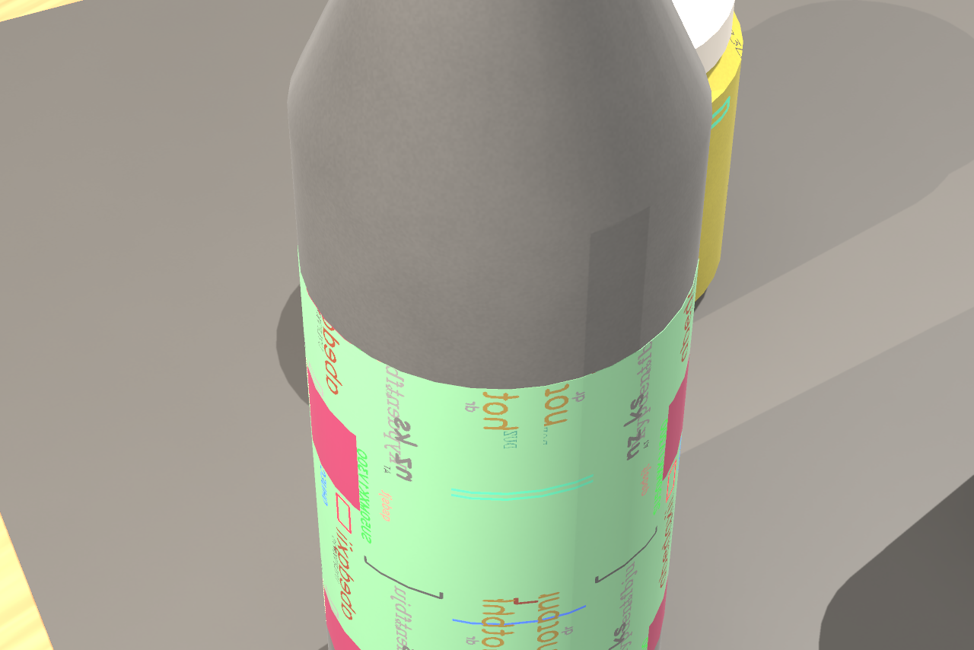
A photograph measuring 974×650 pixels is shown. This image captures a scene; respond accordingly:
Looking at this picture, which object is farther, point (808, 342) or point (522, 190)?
point (808, 342)

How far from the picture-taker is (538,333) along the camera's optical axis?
1.332 ft

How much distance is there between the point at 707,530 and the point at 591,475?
152 mm

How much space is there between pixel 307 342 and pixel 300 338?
0.185 metres

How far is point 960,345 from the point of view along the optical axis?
63.1 cm

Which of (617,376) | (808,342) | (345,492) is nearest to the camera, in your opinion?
(617,376)

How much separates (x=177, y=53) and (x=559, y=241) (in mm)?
349

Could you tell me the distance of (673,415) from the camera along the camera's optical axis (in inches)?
17.80

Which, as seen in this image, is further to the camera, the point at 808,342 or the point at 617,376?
the point at 808,342

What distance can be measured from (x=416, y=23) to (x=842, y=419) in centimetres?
26.6

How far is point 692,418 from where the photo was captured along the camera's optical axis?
612 mm

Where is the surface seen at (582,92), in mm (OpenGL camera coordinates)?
(16, 38, -383)

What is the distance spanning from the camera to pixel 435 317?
40.5cm

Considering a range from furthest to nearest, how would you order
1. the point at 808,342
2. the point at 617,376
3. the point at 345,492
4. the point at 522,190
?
the point at 808,342
the point at 345,492
the point at 617,376
the point at 522,190

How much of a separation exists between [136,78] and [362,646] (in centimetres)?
27.1

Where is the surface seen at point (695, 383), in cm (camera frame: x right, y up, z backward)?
(5.6, -1.6, -62.1)

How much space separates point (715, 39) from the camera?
573 millimetres

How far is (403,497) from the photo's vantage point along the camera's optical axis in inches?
17.48

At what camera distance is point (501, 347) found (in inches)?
16.05

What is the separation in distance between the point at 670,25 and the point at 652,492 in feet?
0.343

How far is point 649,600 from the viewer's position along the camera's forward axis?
1.607 feet

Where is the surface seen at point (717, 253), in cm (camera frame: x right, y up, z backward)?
(6.3, 1.9, -63.5)

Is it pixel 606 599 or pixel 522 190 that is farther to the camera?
pixel 606 599
